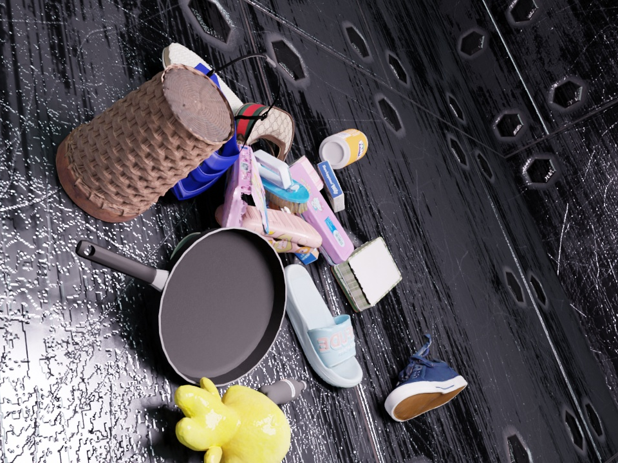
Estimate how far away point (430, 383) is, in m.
1.155
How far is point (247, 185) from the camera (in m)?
0.930
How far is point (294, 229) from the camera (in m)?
1.132
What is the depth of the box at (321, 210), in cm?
115.7
